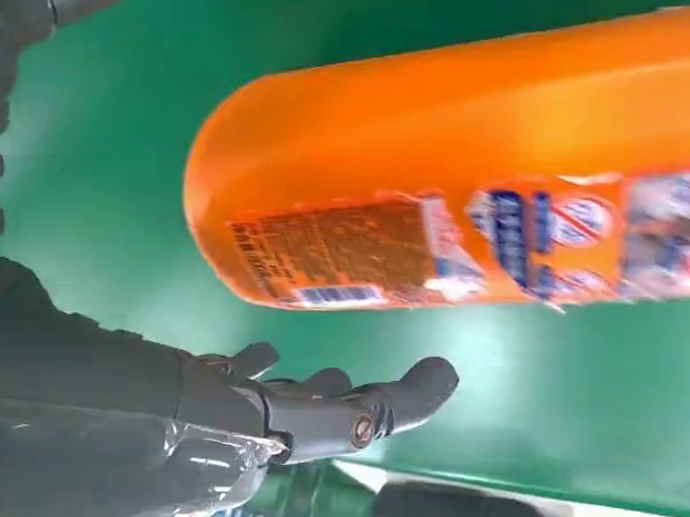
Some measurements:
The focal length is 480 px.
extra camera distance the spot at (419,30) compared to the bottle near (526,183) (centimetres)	5
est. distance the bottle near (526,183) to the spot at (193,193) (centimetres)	10
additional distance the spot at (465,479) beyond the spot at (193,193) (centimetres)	48
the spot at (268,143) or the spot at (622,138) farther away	spot at (268,143)
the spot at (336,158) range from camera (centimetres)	13
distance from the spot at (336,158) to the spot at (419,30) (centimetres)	7
